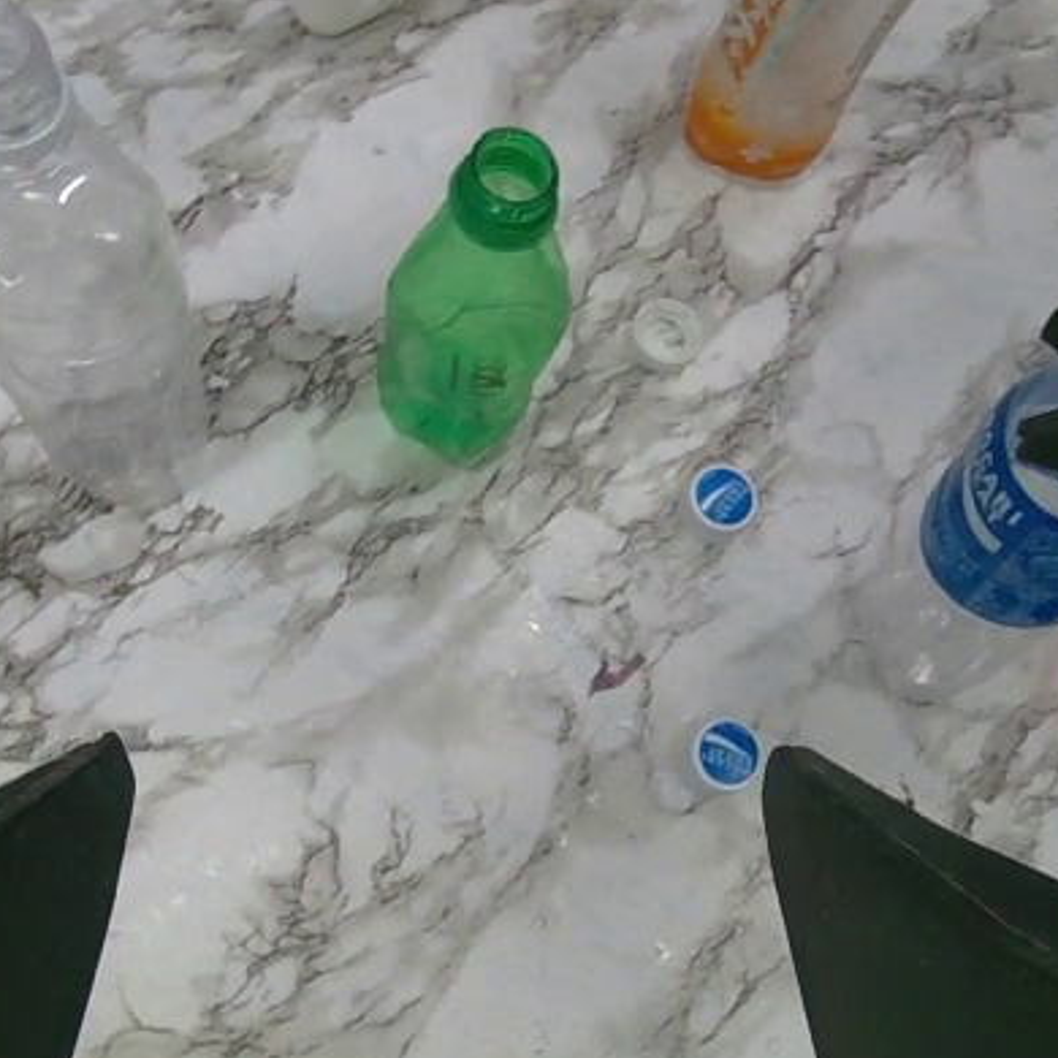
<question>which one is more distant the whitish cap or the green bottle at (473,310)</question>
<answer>the whitish cap</answer>
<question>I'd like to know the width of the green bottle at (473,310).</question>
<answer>5.6 cm</answer>
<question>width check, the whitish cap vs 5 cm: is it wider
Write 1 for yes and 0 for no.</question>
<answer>0</answer>
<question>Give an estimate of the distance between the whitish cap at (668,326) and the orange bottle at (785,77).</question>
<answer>10.6 cm</answer>
